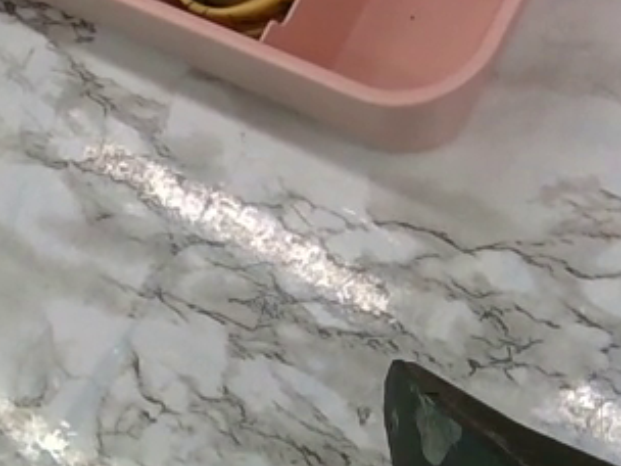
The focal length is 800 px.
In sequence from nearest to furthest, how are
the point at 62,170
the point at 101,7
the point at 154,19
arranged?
the point at 154,19
the point at 101,7
the point at 62,170

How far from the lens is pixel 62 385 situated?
1.046 ft

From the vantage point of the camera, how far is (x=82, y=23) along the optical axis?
1.142ft

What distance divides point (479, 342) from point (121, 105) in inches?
6.81

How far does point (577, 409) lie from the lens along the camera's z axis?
28.8 centimetres

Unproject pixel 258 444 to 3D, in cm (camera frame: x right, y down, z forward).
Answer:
(-2.0, 8.0, 30.2)

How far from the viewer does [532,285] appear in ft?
0.978

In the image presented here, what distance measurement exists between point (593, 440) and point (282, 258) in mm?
126

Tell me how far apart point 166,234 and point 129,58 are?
80 mm

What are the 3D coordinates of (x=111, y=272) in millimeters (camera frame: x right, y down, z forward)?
(-82, 16, 324)

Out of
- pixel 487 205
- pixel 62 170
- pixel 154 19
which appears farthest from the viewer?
pixel 62 170

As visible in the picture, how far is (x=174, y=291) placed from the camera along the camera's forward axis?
319mm

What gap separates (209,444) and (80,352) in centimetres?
6.6

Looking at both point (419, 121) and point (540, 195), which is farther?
point (540, 195)

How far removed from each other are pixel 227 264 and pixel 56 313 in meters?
0.077

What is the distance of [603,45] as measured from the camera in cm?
31.0

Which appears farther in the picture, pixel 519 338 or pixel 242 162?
pixel 242 162

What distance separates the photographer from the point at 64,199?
334 mm

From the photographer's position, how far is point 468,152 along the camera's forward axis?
0.311m

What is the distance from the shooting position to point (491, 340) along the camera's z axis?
297 millimetres

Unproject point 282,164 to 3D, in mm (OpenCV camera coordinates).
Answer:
(-12, -27, 321)

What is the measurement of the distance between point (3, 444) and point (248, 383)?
10.9 centimetres
